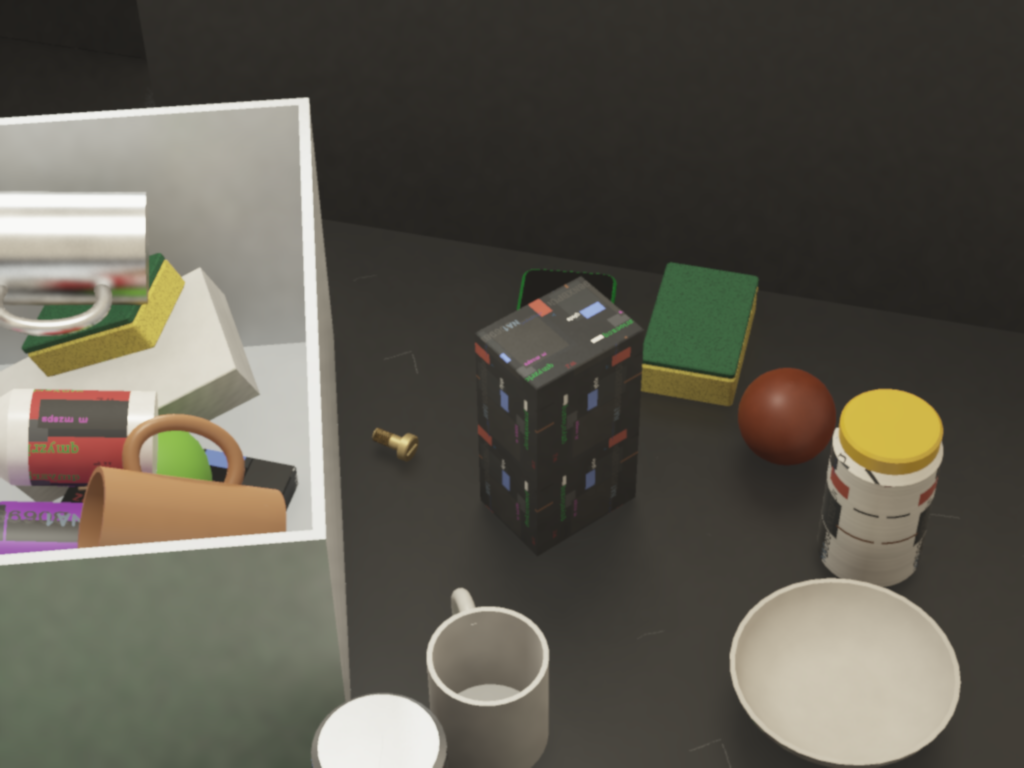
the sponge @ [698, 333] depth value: 1.40m
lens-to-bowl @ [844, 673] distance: 1.23m
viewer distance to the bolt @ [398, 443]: 1.36m
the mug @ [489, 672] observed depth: 1.22m
